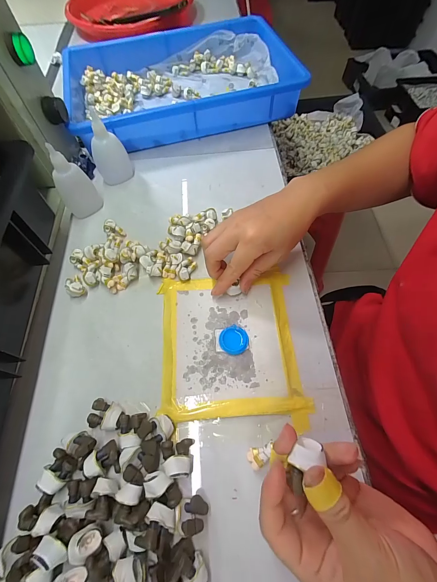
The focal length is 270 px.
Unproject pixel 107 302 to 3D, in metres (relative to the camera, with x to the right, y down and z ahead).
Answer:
(-0.128, 0.013, 0.317)

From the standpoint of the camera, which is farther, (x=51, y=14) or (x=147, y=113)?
(x=51, y=14)

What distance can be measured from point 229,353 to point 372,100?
193.8cm

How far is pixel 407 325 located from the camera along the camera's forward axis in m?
0.27

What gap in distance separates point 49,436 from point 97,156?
338 millimetres

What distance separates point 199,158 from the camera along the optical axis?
0.43 metres

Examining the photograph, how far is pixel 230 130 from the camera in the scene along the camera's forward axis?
1.485 feet

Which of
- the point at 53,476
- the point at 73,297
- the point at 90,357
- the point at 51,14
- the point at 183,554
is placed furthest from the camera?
the point at 51,14

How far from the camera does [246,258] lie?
0.890 feet

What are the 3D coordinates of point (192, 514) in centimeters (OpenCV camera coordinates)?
(-2.0, 17.6, 21.6)

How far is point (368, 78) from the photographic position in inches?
65.48

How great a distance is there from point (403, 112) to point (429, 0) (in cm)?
98.8

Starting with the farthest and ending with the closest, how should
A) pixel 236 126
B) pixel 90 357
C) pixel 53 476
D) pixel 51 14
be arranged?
pixel 51 14, pixel 236 126, pixel 90 357, pixel 53 476

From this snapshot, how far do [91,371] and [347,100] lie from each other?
2.932 feet

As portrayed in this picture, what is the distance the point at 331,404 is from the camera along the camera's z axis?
10.17 inches

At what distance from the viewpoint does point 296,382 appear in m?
0.27

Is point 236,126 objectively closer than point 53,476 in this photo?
No

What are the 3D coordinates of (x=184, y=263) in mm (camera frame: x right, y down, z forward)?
(-40, -33, 325)

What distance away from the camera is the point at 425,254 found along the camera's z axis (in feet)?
0.84

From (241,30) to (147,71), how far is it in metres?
0.19

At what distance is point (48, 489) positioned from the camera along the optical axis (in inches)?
8.66

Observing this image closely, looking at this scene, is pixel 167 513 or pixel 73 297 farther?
pixel 73 297

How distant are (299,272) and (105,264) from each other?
0.23 meters
